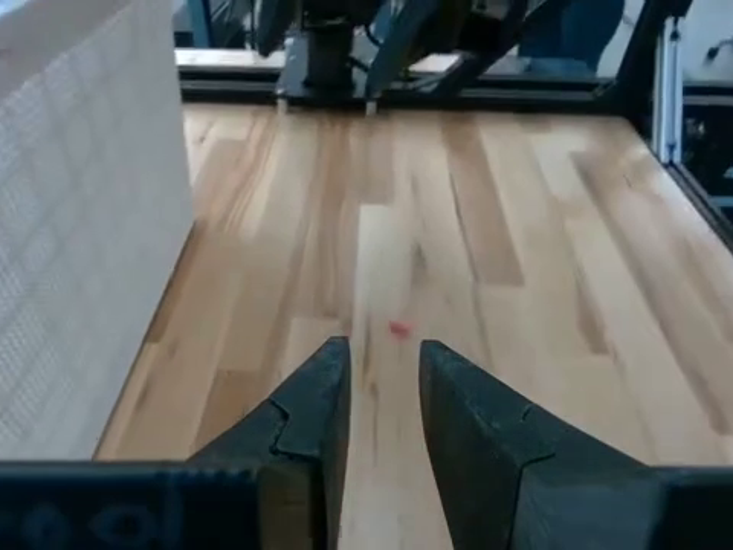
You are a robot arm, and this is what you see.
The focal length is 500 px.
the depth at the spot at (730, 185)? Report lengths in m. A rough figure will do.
0.68 m
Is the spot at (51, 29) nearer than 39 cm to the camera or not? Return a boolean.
True
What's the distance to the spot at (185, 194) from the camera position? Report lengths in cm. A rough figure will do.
40 cm
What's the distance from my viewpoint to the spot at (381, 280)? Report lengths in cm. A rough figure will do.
40 cm
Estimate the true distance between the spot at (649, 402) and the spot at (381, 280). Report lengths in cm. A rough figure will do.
20 cm
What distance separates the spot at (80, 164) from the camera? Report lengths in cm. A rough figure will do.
23 cm
